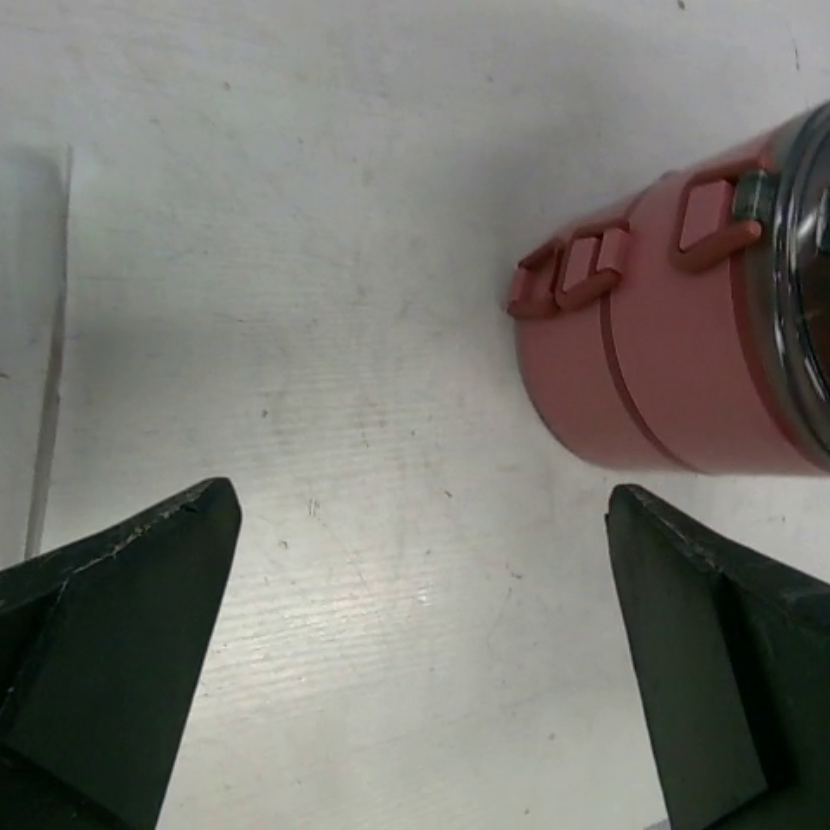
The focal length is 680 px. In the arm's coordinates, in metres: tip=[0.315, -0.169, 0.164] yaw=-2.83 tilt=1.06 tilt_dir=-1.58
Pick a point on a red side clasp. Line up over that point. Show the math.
Red side clasp: at (566, 275)
Spot straight below the gripper: (250, 490)
Error right in the image: about 0.114 m
Error up in the image: about 0.092 m
Image right, in the arm's axes = (cos(yaw), sin(yaw)) = (cos(-2.83), sin(-2.83)) = (-0.952, -0.307)
Image up, in the arm's axes = (-sin(yaw), cos(yaw)) = (0.307, -0.952)
Move = error right * image right + error up * image up = 0.114 * (-0.952, -0.307) + 0.092 * (0.307, -0.952) = (-0.080, -0.123) m
Target = tip + move = (0.315, -0.169) + (-0.080, -0.123) = (0.235, -0.292) m
Distance to move = sqrt((-0.080)^2 + (-0.123)^2) = 0.147 m
Lined up before moving (within 0.02 m)? 0.147 >= 0.02, so no
